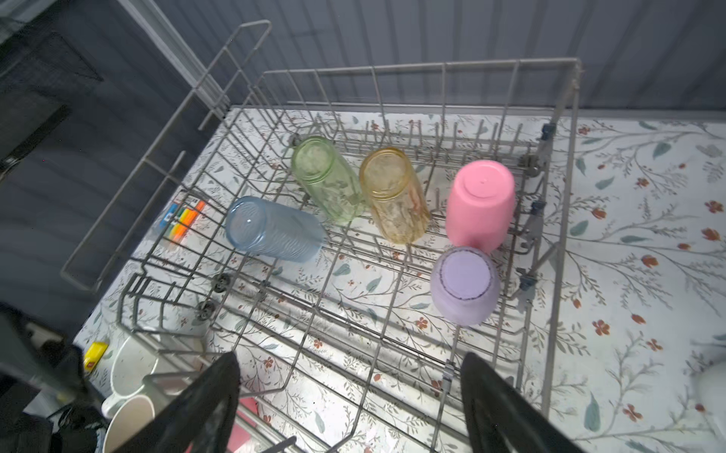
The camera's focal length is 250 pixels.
which way should the pink cup at (480, 208) move sideways to be horizontally centered in the image? one word please.

left

Which is it in the photo: is the pink cup at (480, 208) to the left or to the right of the blue tumbler at (268, 228)?

right

Along the camera's axes, how far is it from the pink cup at (480, 208) to the lilac cup at (465, 279) in each of left/right, up/down and forward/back? [millimetres]

29 to the left / 63 down / 29 back

